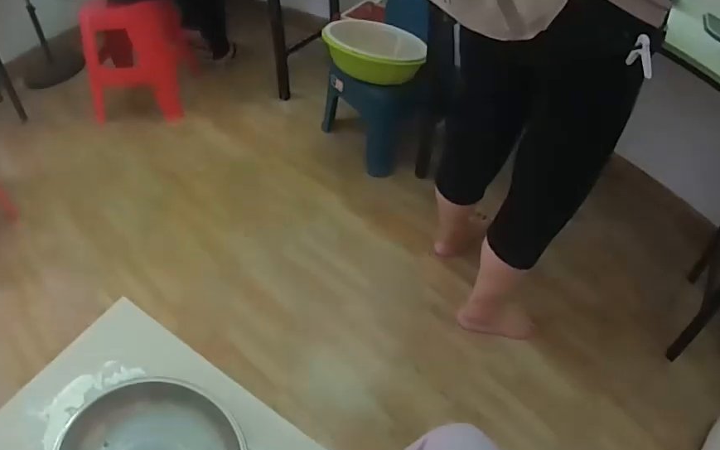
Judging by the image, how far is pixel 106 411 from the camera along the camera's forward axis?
45.9cm

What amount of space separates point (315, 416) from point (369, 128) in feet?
2.687

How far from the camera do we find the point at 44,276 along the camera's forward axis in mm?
1168

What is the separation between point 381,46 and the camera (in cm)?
151.0

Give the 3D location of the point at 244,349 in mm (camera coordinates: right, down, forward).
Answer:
(-259, 284, 1112)

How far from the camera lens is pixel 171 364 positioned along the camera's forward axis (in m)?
0.565

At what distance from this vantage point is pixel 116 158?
5.019 ft

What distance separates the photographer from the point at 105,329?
1.884 feet

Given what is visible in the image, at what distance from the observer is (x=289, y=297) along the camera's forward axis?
47.83 inches

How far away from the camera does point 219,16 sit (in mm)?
1800

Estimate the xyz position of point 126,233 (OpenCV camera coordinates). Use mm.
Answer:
(-643, 17, 1301)

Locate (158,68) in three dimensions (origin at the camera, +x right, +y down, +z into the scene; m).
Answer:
(-0.637, -0.538, 1.545)

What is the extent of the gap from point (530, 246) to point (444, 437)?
1.786 ft

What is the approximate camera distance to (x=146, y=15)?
1.463 metres
